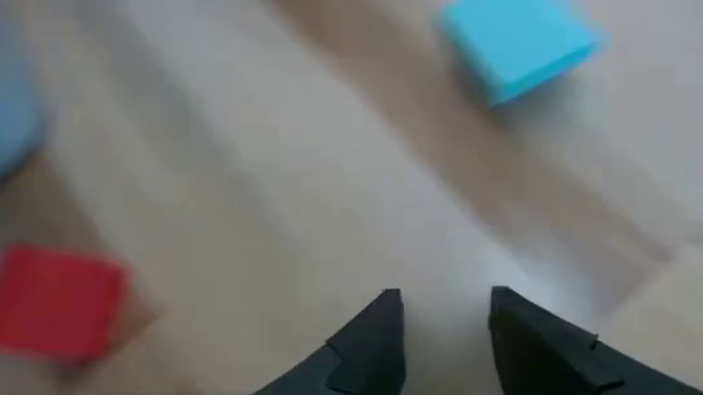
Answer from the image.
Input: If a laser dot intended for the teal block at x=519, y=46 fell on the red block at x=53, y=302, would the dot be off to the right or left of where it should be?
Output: left
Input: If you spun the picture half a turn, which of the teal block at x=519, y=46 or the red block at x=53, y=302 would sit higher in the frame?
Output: the red block
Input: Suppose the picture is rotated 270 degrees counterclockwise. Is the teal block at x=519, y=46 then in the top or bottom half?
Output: bottom
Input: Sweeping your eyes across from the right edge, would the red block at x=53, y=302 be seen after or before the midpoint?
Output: after
